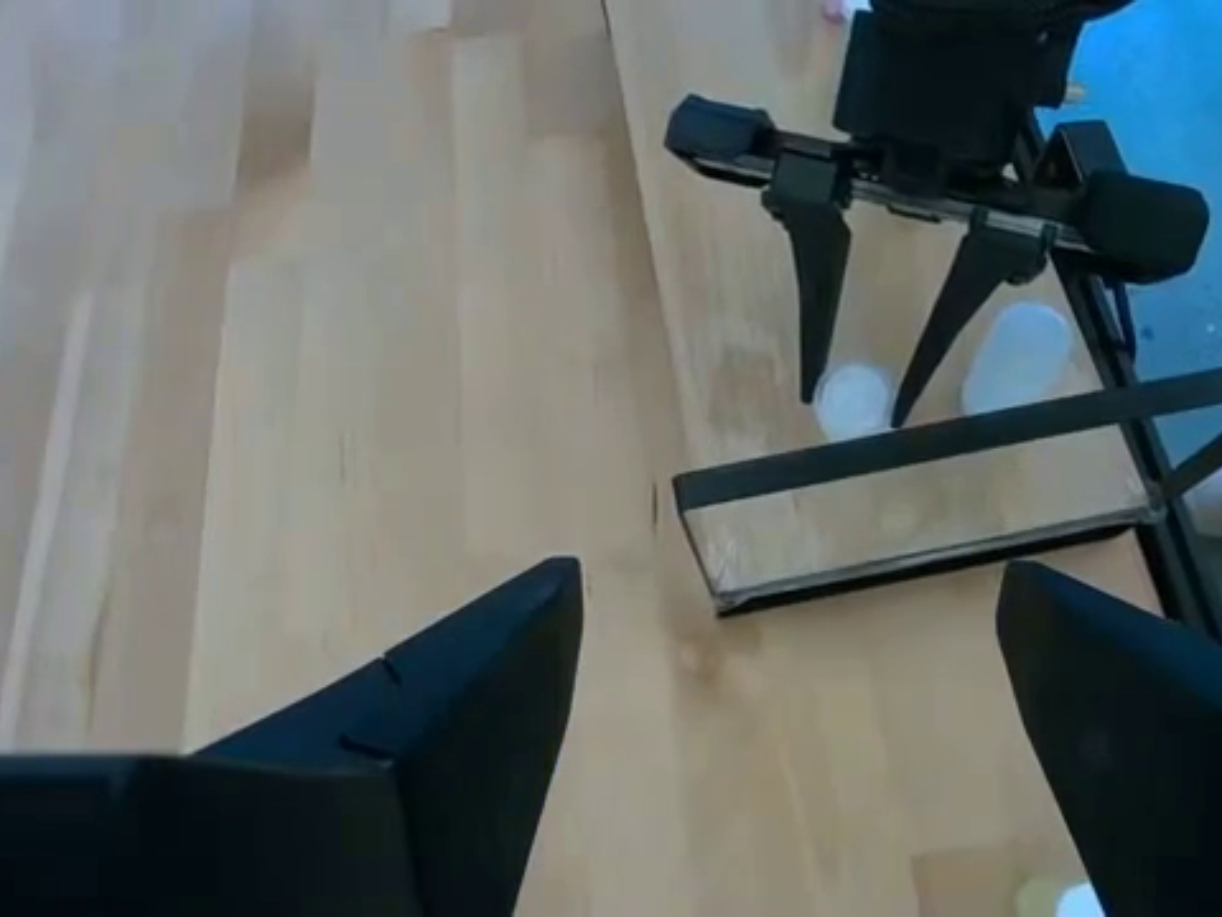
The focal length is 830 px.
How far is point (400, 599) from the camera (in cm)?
41.1
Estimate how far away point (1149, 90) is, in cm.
157.8
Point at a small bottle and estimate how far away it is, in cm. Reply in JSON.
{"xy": [1022, 357], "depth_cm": 32.7}
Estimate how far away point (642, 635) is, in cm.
39.8
